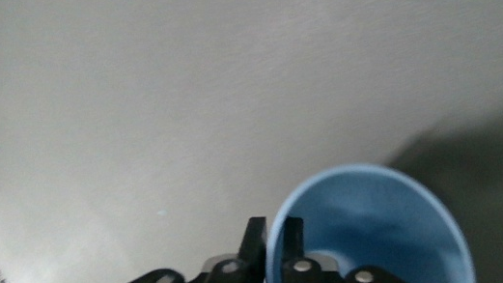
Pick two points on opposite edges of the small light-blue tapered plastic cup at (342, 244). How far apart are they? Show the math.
True size ≈ 8.3 cm
Endpoints: (267, 248), (465, 239)
Apparent size = sqrt((465 - 267)^2 + (248 - 239)^2) = 198 px
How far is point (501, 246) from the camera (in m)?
0.17
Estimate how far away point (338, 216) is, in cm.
18.3
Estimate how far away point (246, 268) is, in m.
0.12
